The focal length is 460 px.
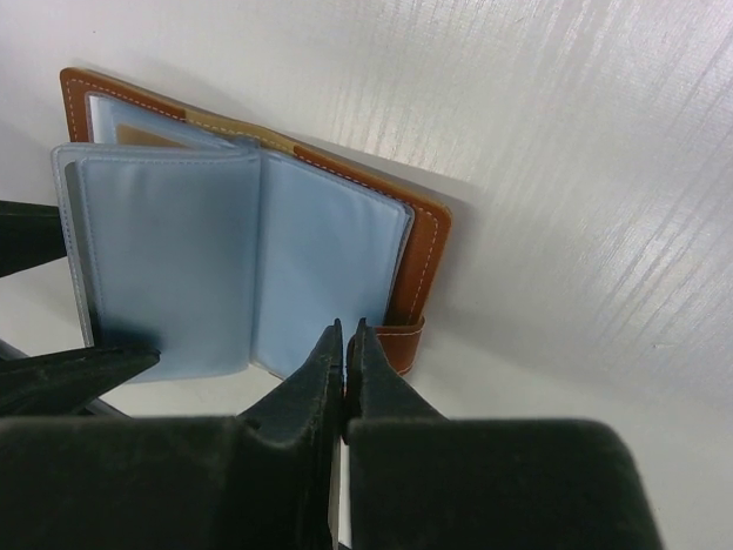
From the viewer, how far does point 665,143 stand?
116 mm

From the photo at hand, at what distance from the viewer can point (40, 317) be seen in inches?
10.32

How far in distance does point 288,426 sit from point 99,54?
168 millimetres

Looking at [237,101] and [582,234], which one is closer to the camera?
[582,234]

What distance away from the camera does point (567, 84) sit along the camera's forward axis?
119 mm

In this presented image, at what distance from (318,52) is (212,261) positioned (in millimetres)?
77

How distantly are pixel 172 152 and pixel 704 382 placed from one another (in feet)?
0.59

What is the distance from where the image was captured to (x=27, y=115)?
7.77 inches

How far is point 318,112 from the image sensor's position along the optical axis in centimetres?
14.8

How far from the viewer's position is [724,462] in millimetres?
147

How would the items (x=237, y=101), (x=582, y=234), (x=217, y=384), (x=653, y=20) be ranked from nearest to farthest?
(x=653, y=20) → (x=582, y=234) → (x=237, y=101) → (x=217, y=384)

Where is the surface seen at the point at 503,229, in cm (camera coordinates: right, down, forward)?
(4.2, -1.4, 14.2)

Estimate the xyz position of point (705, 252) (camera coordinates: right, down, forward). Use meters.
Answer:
(0.092, -0.006, 0.123)

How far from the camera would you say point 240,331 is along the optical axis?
182mm

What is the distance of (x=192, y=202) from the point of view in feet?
0.49

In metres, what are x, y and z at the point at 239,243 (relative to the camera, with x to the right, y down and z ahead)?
(-0.045, -0.011, 0.163)

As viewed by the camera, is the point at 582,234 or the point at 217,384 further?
the point at 217,384

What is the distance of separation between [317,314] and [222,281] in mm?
36

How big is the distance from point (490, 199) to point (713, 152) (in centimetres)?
5.6

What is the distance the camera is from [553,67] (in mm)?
119

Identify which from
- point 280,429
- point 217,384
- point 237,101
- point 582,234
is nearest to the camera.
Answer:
point 280,429

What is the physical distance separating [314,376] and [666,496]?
14.4cm

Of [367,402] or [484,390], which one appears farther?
[484,390]
